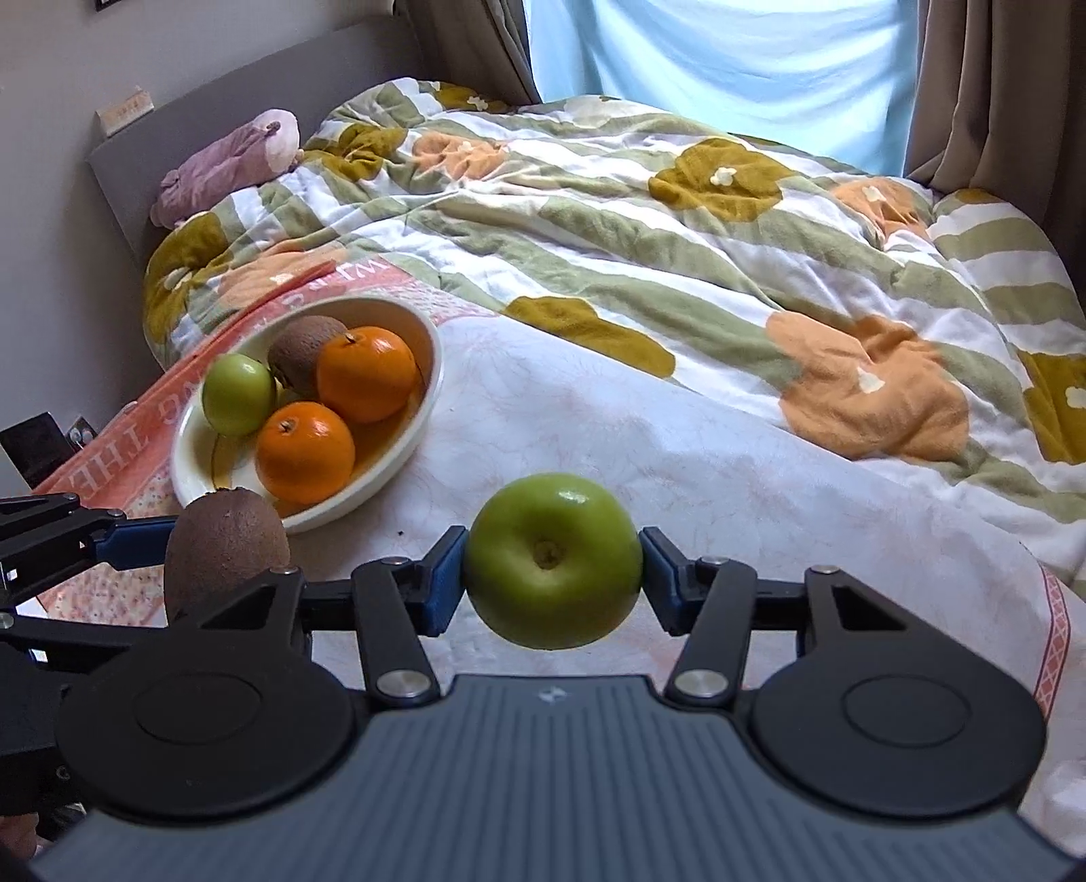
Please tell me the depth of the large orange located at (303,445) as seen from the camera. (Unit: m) About 0.243 m.
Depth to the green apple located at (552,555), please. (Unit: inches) About 4.7 in.
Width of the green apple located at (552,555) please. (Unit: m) About 0.044 m.
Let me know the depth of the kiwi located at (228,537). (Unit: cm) About 14.1 cm.
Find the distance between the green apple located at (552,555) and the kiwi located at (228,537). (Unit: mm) About 110 mm.
